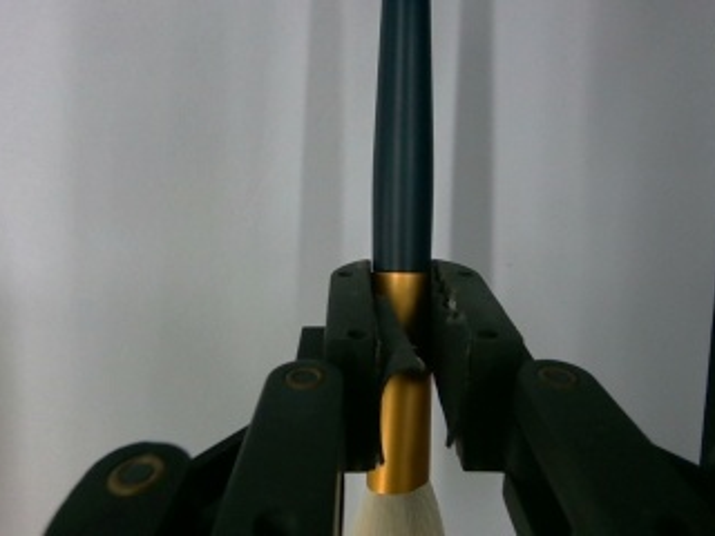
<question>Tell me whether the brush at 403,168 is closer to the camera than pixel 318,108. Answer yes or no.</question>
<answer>yes</answer>
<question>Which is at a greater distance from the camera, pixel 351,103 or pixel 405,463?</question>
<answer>pixel 351,103</answer>
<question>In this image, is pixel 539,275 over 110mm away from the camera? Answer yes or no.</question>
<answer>yes</answer>
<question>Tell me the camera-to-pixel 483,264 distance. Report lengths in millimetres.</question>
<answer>roughly 153mm</answer>
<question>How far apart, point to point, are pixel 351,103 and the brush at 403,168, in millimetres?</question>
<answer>roughly 81mm</answer>
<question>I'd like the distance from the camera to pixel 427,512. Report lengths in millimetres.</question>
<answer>roughly 80mm</answer>
